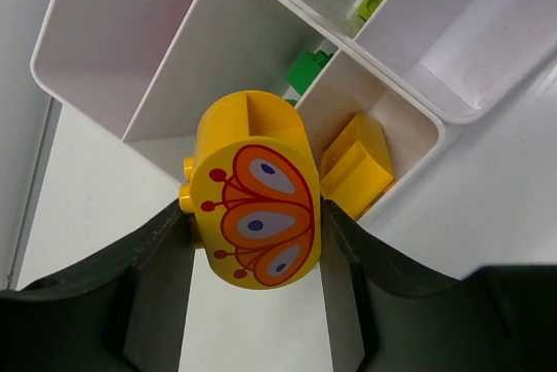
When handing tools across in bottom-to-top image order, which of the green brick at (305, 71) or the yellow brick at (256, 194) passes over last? the green brick
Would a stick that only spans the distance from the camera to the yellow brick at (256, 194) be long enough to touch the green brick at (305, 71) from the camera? no
